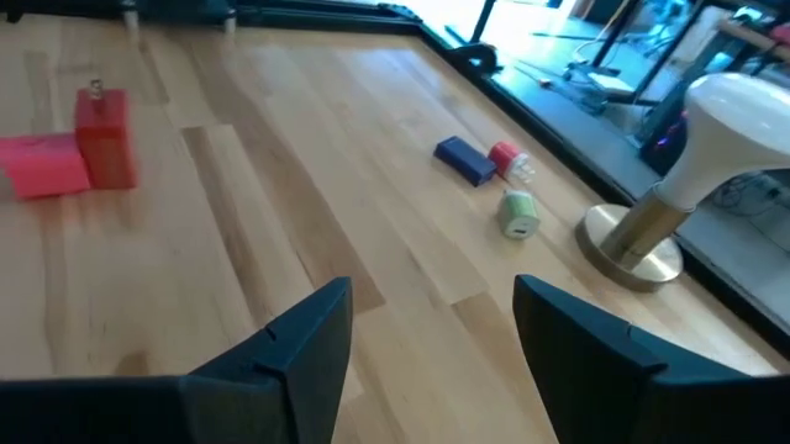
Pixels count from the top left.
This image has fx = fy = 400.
Question: Suppose the blue block at pixel (453,152) were placed in the red block at pixel (103,112)'s spot. Would it appear larger in the camera image than it does now?
A: yes
B: no
Answer: A

Question: If the photo were cut vertically halfway between the red block at pixel (103,112) and the blue block at pixel (453,152), would the red block at pixel (103,112) be on the left or right piece?
A: right
B: left
Answer: B

Question: Suppose both were swapped for identical balls at the same spots. Which ball would appear larger, the blue block at pixel (453,152) or the red block at pixel (103,112)?
A: the blue block
B: the red block
Answer: B

Question: With the camera looking straight north, which compass direction, west or east, leads from the blue block at pixel (453,152) toward the red block at pixel (103,112)?
A: west
B: east
Answer: A

